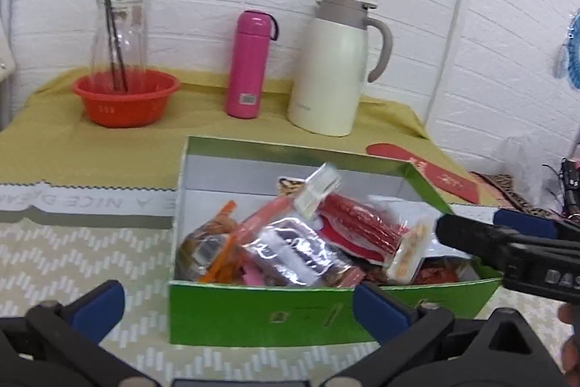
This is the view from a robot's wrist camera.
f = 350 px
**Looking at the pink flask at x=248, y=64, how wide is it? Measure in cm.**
6.5 centimeters

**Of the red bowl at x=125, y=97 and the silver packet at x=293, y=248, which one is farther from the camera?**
the red bowl

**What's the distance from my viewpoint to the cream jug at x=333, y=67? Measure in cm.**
57.7 centimeters

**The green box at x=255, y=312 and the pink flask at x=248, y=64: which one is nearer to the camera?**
the green box

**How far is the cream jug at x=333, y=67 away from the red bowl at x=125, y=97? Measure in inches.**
14.0 inches

